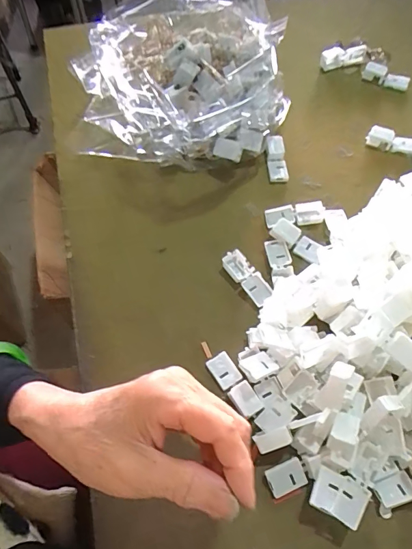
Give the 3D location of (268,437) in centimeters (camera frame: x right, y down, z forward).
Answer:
(4.4, 11.7, 27.4)

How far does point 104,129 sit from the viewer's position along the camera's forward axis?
0.411 meters

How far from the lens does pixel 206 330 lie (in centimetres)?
33.4

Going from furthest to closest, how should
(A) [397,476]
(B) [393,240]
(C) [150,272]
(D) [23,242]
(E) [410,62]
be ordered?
1. (D) [23,242]
2. (E) [410,62]
3. (C) [150,272]
4. (B) [393,240]
5. (A) [397,476]

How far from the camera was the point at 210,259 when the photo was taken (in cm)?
37.0

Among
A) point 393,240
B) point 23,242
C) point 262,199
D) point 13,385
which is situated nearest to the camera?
point 13,385

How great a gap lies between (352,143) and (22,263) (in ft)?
3.635

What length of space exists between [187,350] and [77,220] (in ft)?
0.570

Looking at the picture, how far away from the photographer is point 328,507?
0.828ft

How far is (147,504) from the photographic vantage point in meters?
0.269

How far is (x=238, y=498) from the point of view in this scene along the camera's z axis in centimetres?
20.0

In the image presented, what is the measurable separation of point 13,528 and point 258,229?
0.325 meters

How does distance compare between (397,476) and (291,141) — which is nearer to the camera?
(397,476)

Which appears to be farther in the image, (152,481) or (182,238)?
(182,238)

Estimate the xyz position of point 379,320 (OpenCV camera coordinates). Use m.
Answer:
(0.122, 0.033, 0.274)

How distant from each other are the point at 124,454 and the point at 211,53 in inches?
15.57

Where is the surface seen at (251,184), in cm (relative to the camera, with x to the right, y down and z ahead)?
(4.7, -9.4, 41.2)

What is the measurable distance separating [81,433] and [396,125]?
465mm

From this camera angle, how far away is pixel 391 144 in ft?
1.430

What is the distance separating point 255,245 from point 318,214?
2.74 inches

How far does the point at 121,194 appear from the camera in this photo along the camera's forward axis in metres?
0.408

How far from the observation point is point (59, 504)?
1.042 ft
